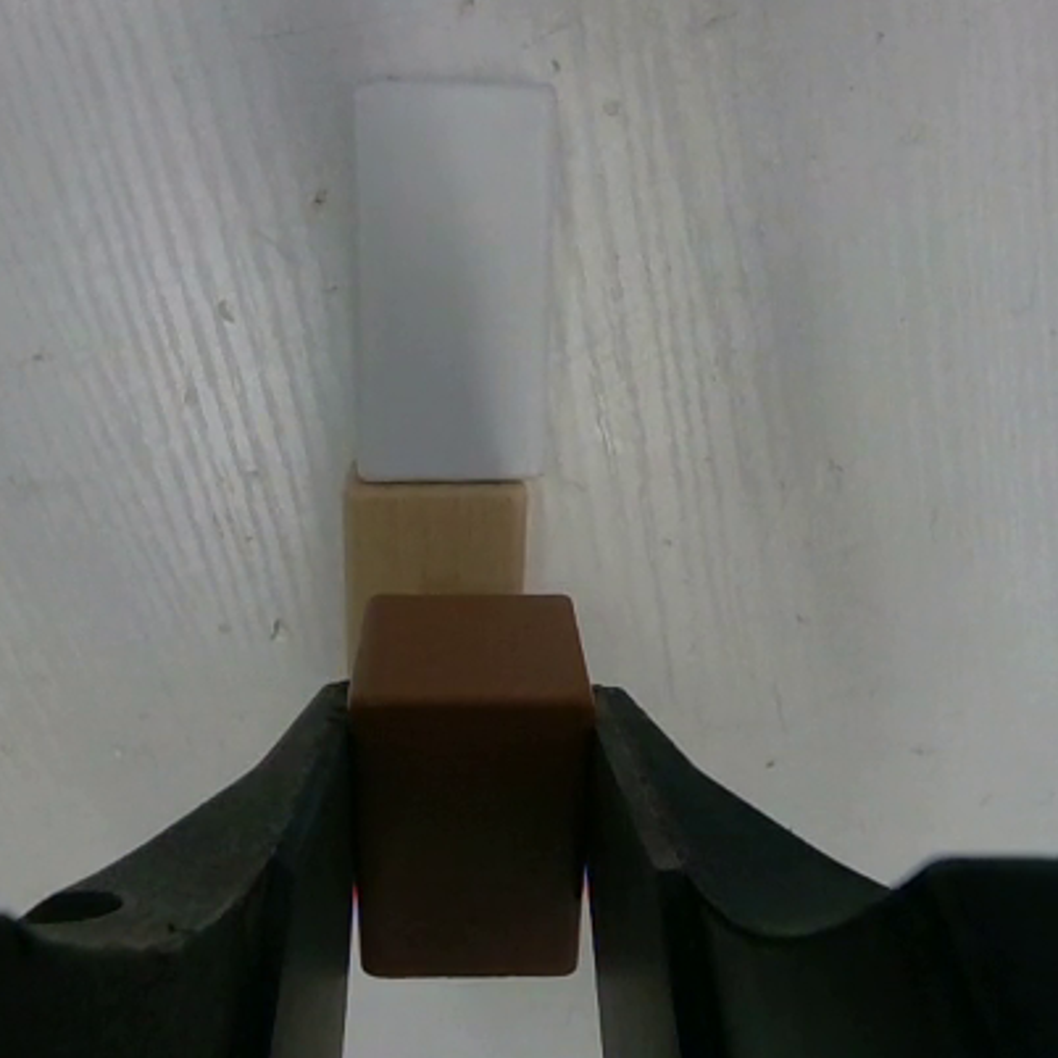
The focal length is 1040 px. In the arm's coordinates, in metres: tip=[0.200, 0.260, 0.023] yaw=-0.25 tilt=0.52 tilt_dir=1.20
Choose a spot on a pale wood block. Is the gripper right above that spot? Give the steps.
Pale wood block: pixel (419, 538)
Going straight down, the gripper lands at: (479, 680)
Error right in the image ≈ -0.008 m
Error up in the image ≈ 0.011 m
Image right, in the arm's axes = (cos(yaw), sin(yaw)) = (cos(-0.25), sin(-0.25)) = (0.969, -0.247)
Image up, in the arm's axes = (-sin(yaw), cos(yaw)) = (0.247, 0.969)
Move = error right × image right + error up × image up = -0.008 × (0.969, -0.247) + 0.011 × (0.247, 0.969) = (-0.005, 0.013) m
Goal = tip + move = (0.200, 0.260) + (-0.005, 0.013) = (0.195, 0.273) m
Distance to move = √((-0.005)² + 0.013²) = 0.014 m
Lined up (within 0.02 m)? 0.014 < 0.02, so yes
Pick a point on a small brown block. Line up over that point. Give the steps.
Small brown block: pixel (472, 685)
Going straight down, the gripper lands at: (479, 680)
Error right in the image ≈ -0.002 m
Error up in the image ≈ 0.010 m
Image right, in the arm's axes = (cos(yaw), sin(yaw)) = (cos(-0.25), sin(-0.25)) = (0.969, -0.247)
Image up, in the arm's axes = (-sin(yaw), cos(yaw)) = (0.247, 0.969)
Move = error right × image right + error up × image up = -0.002 × (0.969, -0.247) + 0.010 × (0.247, 0.969) = (0.001, 0.010) m
Goal = tip + move = (0.200, 0.260) + (0.001, 0.010) = (0.201, 0.270) m
Distance to move = √(0.001² + 0.010²) = 0.010 m
Lined up before moving (within 0.02 m)? 0.010 < 0.02, so yes
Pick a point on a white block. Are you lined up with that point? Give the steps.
White block: pixel (453, 156)
Going straight down, the gripper lands at: (479, 680)
Error right in the image ≈ -0.001 m
Error up in the image ≈ 0.070 m
Image right, in the arm's axes = (cos(yaw), sin(yaw)) = (cos(-0.25), sin(-0.25)) = (0.969, -0.247)
Image up, in the arm's axes = (-sin(yaw), cos(yaw)) = (0.247, 0.969)
Move = error right × image right + error up × image up = -0.001 × (0.969, -0.247) + 0.070 × (0.247, 0.969) = (0.016, 0.068) m
Goal = tip + move = (0.200, 0.260) + (0.016, 0.068) = (0.216, 0.328) m
Distance to move = √(0.016² + 0.068²) = 0.070 m
Lined up (within 0.02 m)? 0.070 ≥ 0.02, so no
